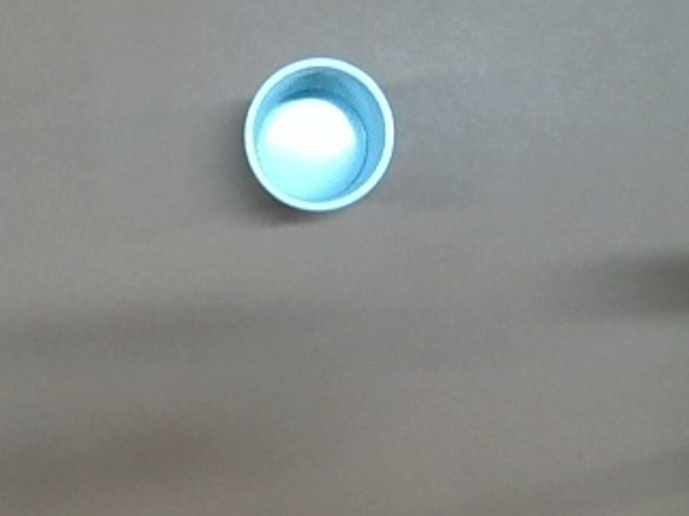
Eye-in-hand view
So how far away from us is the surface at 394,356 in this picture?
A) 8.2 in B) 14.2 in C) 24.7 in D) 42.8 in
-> C
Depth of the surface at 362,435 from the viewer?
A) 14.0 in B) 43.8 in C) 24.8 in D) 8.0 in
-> C
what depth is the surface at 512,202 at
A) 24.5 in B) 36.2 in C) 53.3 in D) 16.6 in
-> A
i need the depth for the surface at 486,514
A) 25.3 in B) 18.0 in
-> A
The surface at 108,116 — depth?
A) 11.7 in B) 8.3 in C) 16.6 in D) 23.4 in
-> D
